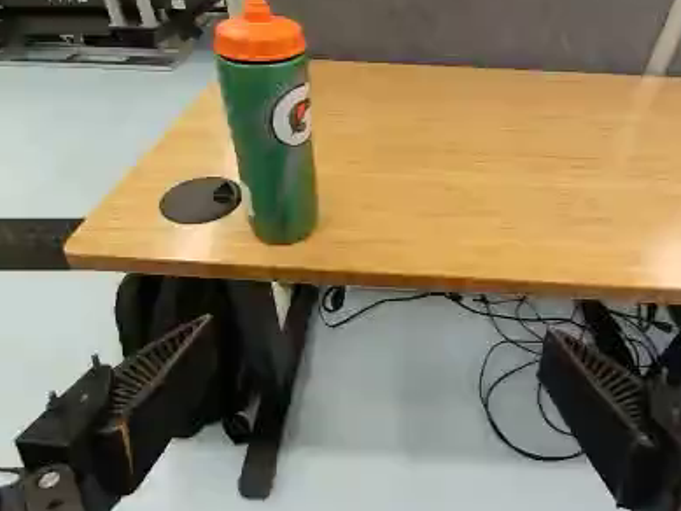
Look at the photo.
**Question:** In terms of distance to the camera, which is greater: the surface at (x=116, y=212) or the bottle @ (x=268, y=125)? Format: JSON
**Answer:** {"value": "surface at (x=116, y=212)"}

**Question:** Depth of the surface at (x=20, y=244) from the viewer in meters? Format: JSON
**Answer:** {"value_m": 1.517}

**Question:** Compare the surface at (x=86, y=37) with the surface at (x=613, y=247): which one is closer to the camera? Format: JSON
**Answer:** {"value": "surface at (x=613, y=247)"}

